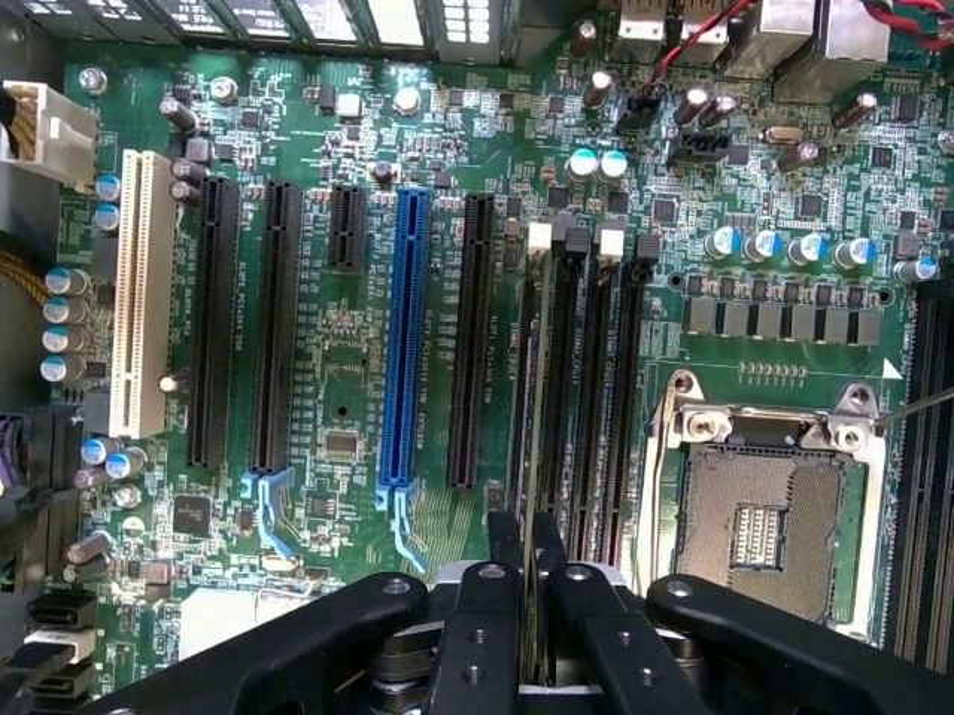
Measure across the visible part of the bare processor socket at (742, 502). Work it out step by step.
Real size ~ 7.7 cm
Edge pixels: (640, 496), (879, 512)
Size in pixels = sqrt((879 - 640)**2 + (512 - 496)**2) = 240 px
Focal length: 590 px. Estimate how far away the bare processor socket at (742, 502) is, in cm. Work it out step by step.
Distance from the camera = focal length * real size / size in pixels = 590 * 7.7 / 240 = 18.9 cm
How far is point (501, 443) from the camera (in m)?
0.187
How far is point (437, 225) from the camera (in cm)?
18.6
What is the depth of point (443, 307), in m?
0.187
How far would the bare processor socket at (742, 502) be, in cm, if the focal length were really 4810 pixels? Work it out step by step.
Distance from the camera = focal length * real size / size in pixels = 4810 * 7.7 / 240 = 154.3 cm
